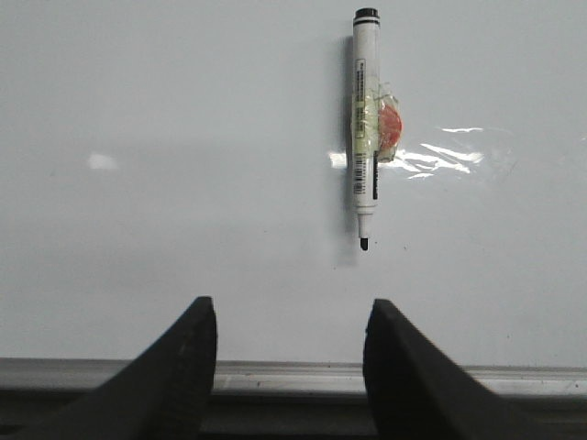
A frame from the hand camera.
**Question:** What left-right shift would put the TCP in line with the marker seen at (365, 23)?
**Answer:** 4.4 centimeters right

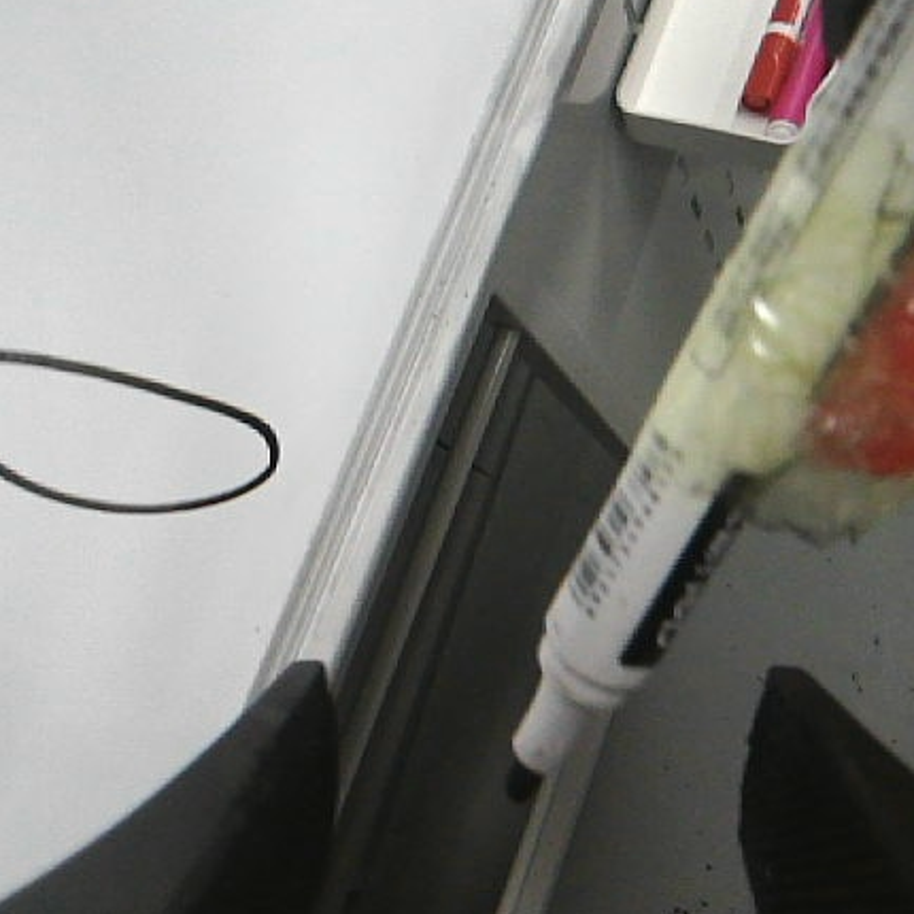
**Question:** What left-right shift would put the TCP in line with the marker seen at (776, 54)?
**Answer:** 10.5 centimeters right

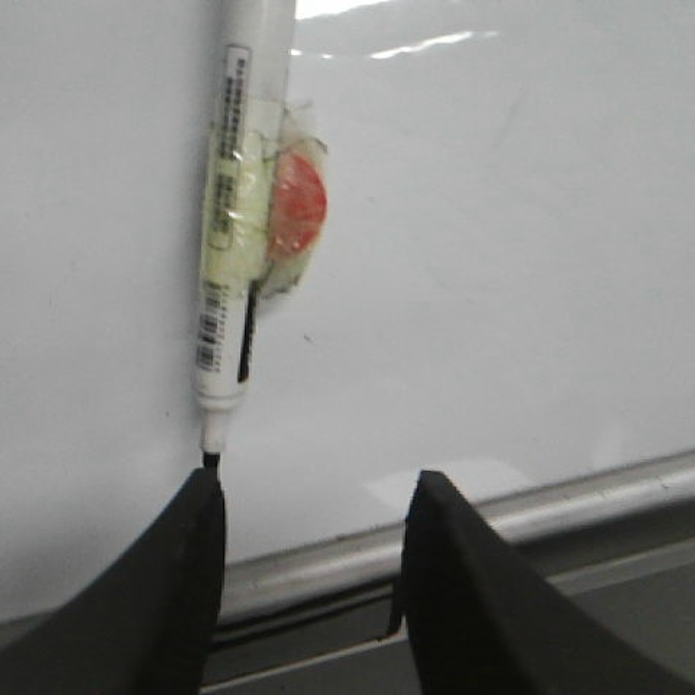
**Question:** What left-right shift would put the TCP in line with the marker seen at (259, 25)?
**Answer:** 1.1 centimeters left

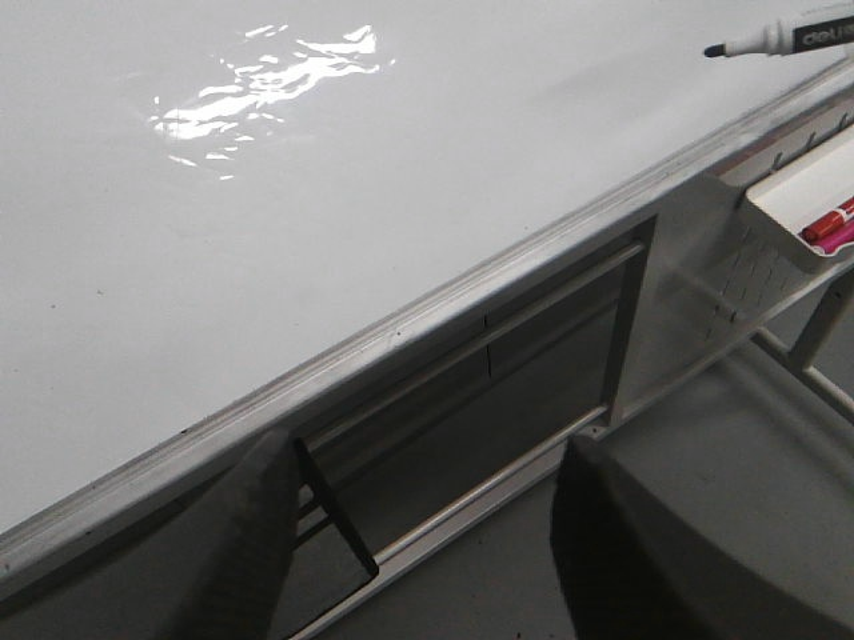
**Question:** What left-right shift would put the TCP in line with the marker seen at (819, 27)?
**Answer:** 14.4 centimeters right

